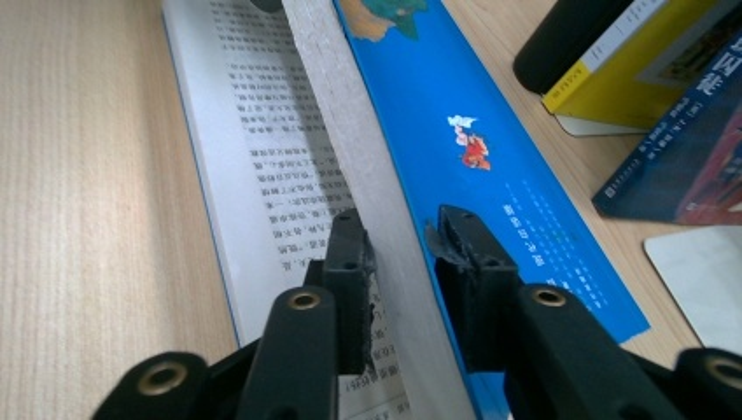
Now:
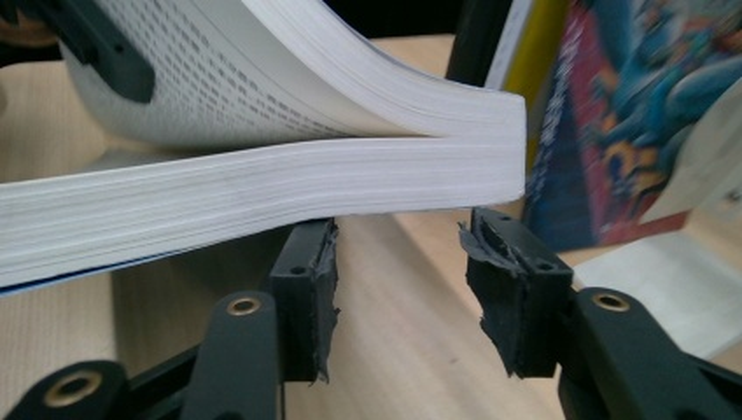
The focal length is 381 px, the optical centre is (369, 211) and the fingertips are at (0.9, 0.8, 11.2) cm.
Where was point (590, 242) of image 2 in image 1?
[671, 217]
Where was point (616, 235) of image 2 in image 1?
[696, 216]
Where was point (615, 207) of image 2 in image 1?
[713, 187]
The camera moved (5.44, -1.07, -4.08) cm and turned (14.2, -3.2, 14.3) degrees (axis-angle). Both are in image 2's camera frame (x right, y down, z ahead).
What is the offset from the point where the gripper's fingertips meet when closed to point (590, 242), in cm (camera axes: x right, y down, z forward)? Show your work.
Same point in image 1: (671, 217)
Lens distortion: small
With the camera's turn undone = (671, 217) rotated by (-14.2, 3.2, -14.3) degrees = (714, 232)
Shift in x = 714 - 590 = 124 px
Pixels from centre = 714 - 369 = 345 px
Depth = (focal length · move right - pixels from centre · move ahead) / shift = (381 · 5.44 - 345 · (-4.08)) / 124 = (2072.64 - (-1407.6)) / 124 = 3480.24 / 124 = 28.1 cm
Right of the camera ≈ 16.5 cm
Down from the camera ≈ 2.3 cm
From the fingertips = (right, down, depth) - fingertips = (16.5, 2.3, 28.1) - (0.9, 0.8, 11.2) = (15.6, 1.5, 16.9) cm
Between the fingers? no
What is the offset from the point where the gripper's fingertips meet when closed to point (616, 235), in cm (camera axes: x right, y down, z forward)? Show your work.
Same point in image 1: (696, 216)
Lens distortion: small
With the camera's turn undone = (696, 216) rotated by (-14.2, 3.2, -14.3) degrees = (740, 224)
Shift in x = 740 - 616 = 124 px
Pixels from centre = 740 - 369 = 371 px
Depth = (focal length · move right - pixels from centre · move ahead) / shift = (381 · 5.44 - 371 · (-4.08)) / 124 = (2072.64 - (-1513.68)) / 124 = 3586.32 / 124 = 28.9 cm
Right of the camera ≈ 19.0 cm
Down from the camera ≈ 1.8 cm
From the fingertips = (right, down, depth) - fingertips = (19.0, 1.8, 28.9) - (0.9, 0.8, 11.2) = (18.1, 1.0, 17.7) cm
Between the fingers? no
